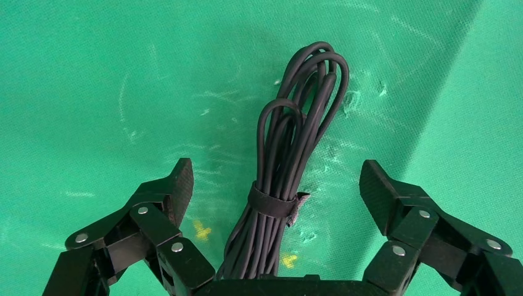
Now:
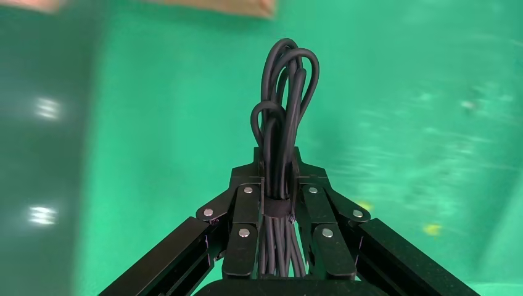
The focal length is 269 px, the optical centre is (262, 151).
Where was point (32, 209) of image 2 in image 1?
out of view
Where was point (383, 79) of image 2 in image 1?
[242, 55]
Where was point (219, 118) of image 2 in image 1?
out of view
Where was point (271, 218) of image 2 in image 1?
moved
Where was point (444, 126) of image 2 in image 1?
hidden
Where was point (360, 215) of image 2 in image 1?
on the gripper
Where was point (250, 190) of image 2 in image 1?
on the gripper
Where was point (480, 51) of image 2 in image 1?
[360, 37]
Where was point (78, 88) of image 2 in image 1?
out of view
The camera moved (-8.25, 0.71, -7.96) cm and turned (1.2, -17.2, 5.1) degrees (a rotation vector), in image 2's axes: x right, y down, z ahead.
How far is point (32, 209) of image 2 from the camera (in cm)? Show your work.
Match in image 1: out of view, so can't triangulate
Depth by eye ≈ 31.7 cm
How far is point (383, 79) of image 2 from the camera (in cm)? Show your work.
Match in image 1: (242, 55)
Lens distortion: small
Corrected for the turn = (242, 55) rotated by (-1.2, 17.2, -5.1) degrees = (315, 58)
Parallax in x = 315 - 383 = -68 px
Pixels from centre = 315 - 262 = 53 px
Depth = (focal length · move right - pixels from centre · move ahead) / parallax = (269 · (-8.25) - 53 · (-7.96)) / (-68) = (-2219.25 - (-421.88)) / (-68) = -1797.37 / (-68) = 26.4 cm
